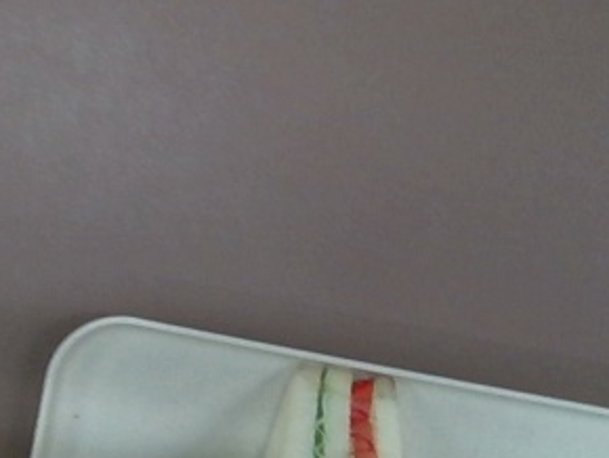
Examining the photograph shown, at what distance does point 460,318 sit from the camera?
1.304 ft

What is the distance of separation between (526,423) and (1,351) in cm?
25.0

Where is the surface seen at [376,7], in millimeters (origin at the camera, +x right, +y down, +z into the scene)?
(32, -103, 386)

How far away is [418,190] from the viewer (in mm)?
392

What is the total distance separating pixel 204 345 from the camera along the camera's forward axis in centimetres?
37.4

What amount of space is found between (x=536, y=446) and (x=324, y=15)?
8.96 inches

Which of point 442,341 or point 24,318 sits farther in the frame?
point 442,341

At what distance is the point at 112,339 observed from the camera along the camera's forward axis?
0.366 meters

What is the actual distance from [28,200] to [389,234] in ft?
0.553

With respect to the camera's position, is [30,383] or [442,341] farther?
[442,341]

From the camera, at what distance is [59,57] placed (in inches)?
14.23

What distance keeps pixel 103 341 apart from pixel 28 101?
0.115 metres

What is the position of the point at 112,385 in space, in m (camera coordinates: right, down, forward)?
(-0.089, 0.072, 0.367)

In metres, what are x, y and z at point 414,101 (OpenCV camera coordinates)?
(0.050, -0.059, 0.391)

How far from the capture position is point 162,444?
37.2cm

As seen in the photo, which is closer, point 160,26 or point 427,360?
point 160,26

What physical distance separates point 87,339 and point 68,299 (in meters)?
0.021

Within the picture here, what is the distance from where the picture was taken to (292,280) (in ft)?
1.258

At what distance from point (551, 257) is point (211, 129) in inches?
6.80

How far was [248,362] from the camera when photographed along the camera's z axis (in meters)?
0.378

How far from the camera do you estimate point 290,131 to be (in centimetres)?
38.1
